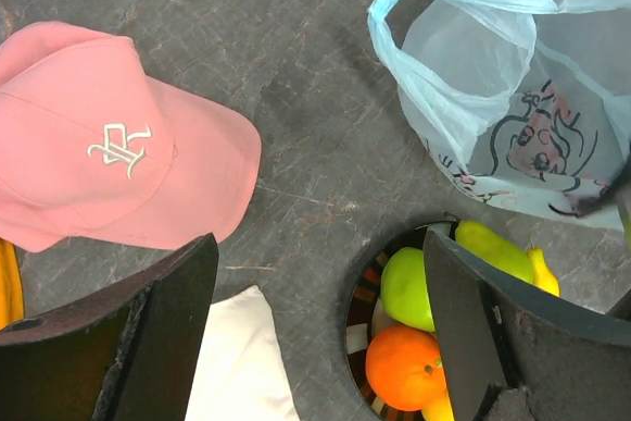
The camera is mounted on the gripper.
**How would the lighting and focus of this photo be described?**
The scene is evenly lit and mostly in clear focus.

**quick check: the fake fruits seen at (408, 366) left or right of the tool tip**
Right.

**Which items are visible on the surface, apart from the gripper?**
Pink cap, light blue plastic bag, bowl of fruit, white cloth, yellow item at the left edge

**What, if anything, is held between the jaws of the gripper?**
Nothing

